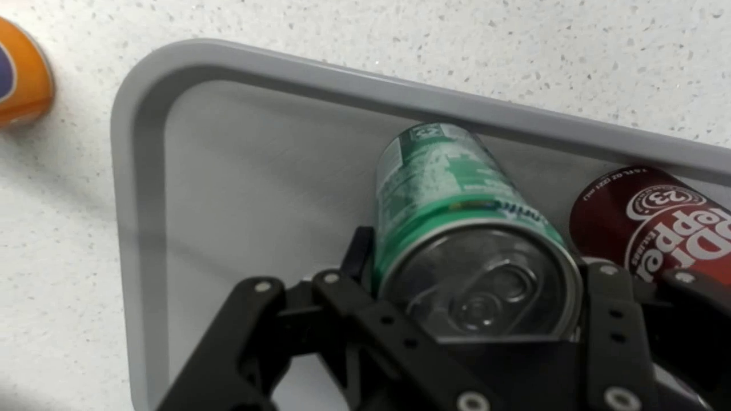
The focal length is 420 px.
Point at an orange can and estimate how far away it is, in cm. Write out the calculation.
Pixel: (26, 80)
Edges: (26, 34), (26, 123)
Apparent span = 123 - 34 = 89 px
True span ≈ 4.3 cm
Depth = focal length * true span / apparent span = 420 * 4.3 / 89 = 20.3 cm
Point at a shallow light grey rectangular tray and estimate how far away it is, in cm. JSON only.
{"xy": [254, 129], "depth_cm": 21.9}
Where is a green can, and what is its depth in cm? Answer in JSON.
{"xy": [476, 269], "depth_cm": 12.1}
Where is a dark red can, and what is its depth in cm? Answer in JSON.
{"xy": [648, 224], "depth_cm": 16.6}
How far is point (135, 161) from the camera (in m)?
0.22
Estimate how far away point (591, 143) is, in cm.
19.3
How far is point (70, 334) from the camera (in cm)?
29.5
